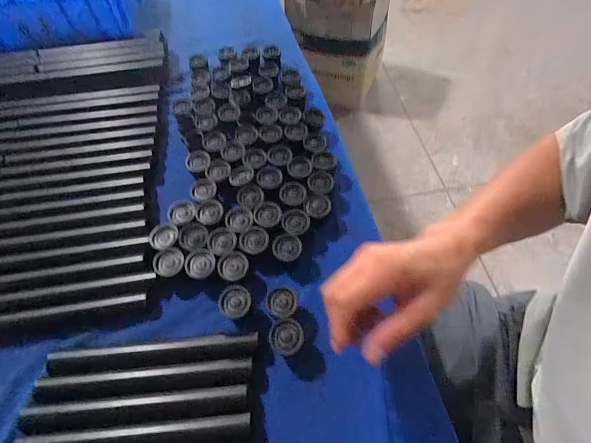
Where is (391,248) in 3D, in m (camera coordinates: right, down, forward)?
(0.083, 0.023, 0.283)

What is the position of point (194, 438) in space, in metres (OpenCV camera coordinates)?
(-0.094, 0.202, 0.304)

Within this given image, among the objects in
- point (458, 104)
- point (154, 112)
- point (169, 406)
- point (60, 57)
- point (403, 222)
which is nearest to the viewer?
point (169, 406)

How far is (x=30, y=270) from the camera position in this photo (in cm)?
39.9

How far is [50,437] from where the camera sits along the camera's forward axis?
1.013 ft

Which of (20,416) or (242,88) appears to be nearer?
(20,416)

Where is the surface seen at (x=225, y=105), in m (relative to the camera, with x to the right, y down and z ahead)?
(-0.110, -0.182, 0.516)

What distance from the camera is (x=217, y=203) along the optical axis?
1.404 ft

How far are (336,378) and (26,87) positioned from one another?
0.672 m

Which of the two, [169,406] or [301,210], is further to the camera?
[301,210]

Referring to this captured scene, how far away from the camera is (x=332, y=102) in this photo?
1.471 metres

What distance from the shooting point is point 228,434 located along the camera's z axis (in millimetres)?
304

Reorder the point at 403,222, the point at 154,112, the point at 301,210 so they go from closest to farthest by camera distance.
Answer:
the point at 301,210 < the point at 154,112 < the point at 403,222

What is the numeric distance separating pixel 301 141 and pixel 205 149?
141mm

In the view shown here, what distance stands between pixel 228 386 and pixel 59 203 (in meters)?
0.341

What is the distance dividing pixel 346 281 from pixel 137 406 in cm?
24.2

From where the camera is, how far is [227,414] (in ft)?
1.028

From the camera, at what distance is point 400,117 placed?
1.488m

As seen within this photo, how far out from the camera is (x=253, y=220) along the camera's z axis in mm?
413

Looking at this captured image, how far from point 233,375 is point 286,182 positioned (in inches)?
9.53

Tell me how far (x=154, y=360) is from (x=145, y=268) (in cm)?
11.0

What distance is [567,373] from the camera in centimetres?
28.3

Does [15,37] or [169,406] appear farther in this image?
[15,37]
